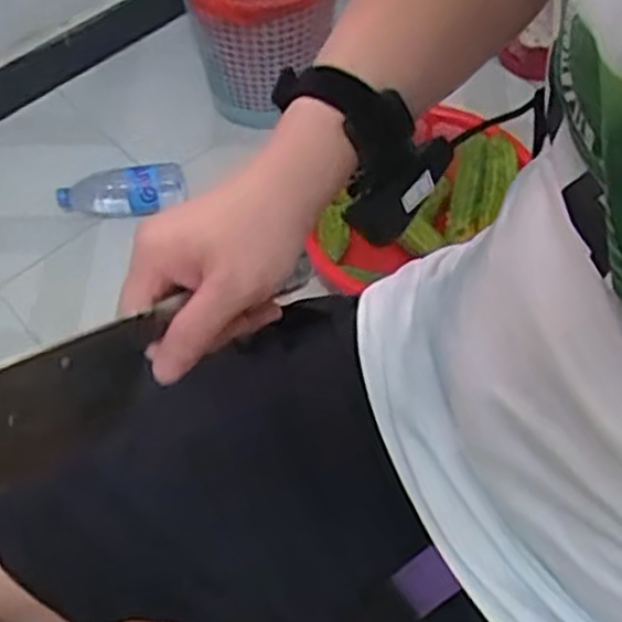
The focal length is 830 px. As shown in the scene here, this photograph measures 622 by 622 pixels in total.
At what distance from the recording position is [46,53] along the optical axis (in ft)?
4.117

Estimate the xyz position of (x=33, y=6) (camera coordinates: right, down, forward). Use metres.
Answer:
(-0.400, -0.440, 1.153)

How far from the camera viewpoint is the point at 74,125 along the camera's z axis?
4.598 feet

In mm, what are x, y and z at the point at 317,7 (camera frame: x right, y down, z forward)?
(8, -416, 1114)

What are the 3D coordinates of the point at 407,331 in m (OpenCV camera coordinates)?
(0.055, 0.011, 0.483)

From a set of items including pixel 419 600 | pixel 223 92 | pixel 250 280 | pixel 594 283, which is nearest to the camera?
pixel 594 283

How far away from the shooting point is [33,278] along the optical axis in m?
1.174

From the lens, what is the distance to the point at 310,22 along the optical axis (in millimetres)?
1130

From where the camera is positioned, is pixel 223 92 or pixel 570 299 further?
pixel 223 92

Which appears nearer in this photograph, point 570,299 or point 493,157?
point 570,299

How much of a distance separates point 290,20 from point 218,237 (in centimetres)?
79.6

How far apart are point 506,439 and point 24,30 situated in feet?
3.491

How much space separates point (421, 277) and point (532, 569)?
0.182 metres

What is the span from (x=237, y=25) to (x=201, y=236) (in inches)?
30.41

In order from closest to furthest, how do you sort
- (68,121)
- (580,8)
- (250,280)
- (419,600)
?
(580,8)
(250,280)
(419,600)
(68,121)

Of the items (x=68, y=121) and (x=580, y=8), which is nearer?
(x=580, y=8)

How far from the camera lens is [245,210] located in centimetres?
40.3

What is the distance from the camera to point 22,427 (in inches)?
14.92

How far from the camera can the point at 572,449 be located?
0.363 m

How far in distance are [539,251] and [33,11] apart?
40.31 inches

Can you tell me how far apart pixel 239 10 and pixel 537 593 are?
867 mm

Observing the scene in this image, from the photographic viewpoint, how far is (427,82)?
1.470 feet

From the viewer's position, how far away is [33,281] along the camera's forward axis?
46.20 inches
